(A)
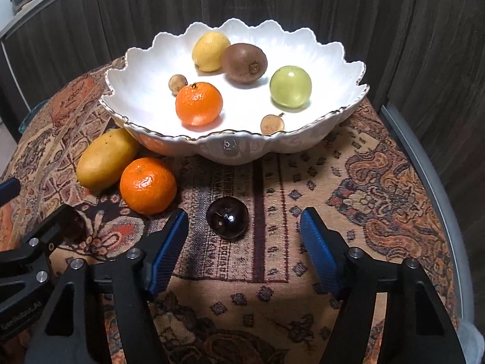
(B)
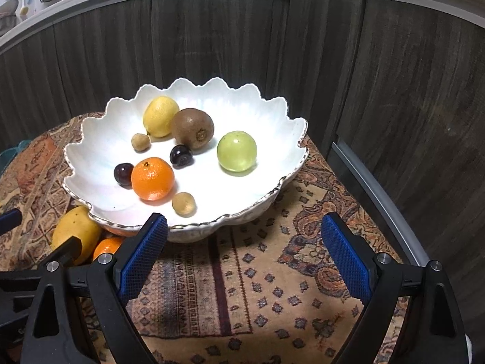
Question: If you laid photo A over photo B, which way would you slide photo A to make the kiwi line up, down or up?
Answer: Down.

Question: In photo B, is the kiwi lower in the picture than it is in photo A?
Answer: Yes.

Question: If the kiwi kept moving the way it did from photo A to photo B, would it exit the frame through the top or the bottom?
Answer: The bottom.

